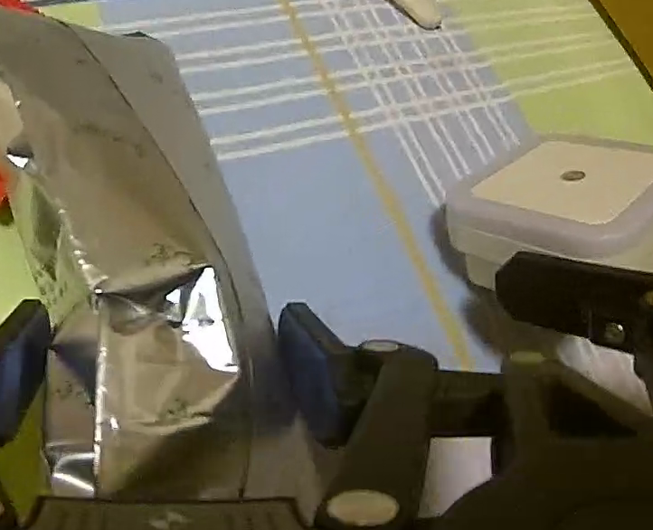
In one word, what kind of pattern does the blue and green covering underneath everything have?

Plaid

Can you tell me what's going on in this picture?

A black gripper has its jaws around a shiny silver foil bag, with a pale lidded container off to the right on a patterned cloth.

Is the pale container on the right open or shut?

It is shut, with its lid on.

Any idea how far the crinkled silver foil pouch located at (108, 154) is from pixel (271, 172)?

3.4 inches

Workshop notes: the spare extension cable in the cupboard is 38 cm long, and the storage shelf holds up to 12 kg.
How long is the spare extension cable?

The spare extension cable is 38 cm long.

